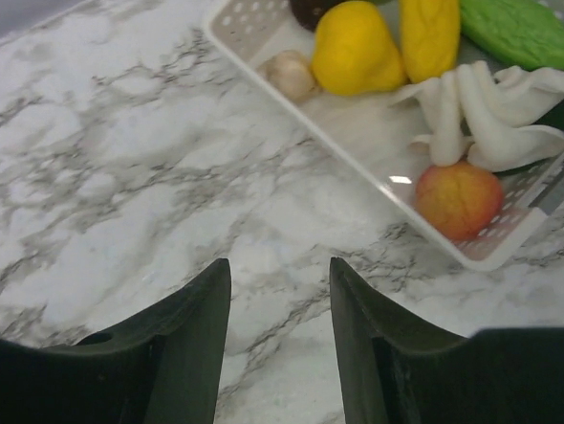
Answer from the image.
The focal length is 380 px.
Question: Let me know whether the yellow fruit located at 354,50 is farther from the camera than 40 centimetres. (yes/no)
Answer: no

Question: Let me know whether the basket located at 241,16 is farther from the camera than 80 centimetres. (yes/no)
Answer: no

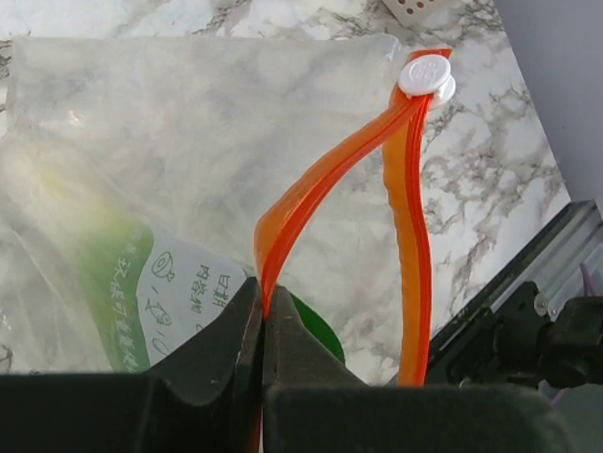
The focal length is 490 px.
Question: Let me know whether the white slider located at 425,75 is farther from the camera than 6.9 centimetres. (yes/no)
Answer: yes

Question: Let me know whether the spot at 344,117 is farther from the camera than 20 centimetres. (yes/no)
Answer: yes

